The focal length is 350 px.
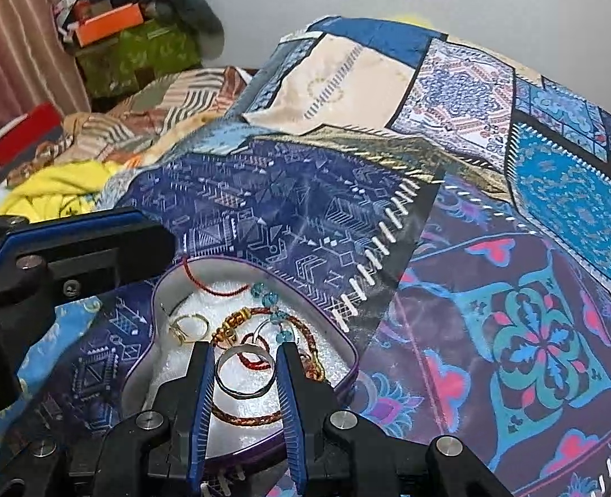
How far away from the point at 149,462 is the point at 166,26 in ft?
5.484

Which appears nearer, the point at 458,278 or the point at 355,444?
the point at 355,444

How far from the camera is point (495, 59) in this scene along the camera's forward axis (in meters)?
0.524

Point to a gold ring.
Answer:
[188, 326]

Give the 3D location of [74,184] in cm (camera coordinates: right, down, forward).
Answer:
(-29.8, -8.9, 38.0)

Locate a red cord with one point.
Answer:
(225, 294)

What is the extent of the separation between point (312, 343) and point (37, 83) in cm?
183.2

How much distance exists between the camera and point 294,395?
0.087m

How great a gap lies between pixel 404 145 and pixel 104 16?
1.359 m

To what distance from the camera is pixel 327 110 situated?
0.463 m

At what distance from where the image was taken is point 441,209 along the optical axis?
0.215 metres

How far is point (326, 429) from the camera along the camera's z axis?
7.3 centimetres

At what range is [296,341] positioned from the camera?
0.152m

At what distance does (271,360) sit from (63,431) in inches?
4.81

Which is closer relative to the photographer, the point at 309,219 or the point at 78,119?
the point at 309,219

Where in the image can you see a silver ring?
(242,375)

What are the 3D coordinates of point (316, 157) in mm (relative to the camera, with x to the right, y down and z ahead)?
(9, -67, 252)

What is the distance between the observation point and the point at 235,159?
0.265 metres

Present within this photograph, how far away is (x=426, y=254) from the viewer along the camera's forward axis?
195 millimetres

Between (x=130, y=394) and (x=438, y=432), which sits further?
(x=438, y=432)
